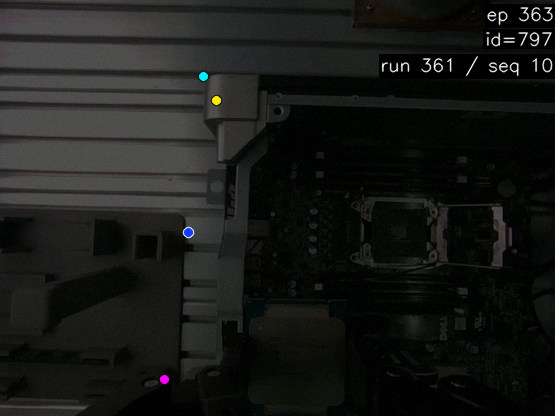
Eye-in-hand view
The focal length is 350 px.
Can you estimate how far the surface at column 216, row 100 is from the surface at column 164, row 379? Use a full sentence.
The surface at column 164, row 379 and the surface at column 216, row 100 are 0.171m apart.
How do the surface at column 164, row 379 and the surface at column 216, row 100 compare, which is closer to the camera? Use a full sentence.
Between the surface at column 164, row 379 and the surface at column 216, row 100, the one more in the foreground is the surface at column 164, row 379.
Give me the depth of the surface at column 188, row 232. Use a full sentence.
The surface at column 188, row 232 has a depth from the camera of 0.390m.
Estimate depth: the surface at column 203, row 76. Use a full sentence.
The depth at the surface at column 203, row 76 is 0.398m.
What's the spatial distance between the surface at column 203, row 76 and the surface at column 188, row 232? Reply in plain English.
Straight-line distance, the surface at column 203, row 76 to the surface at column 188, row 232: 0.181m.
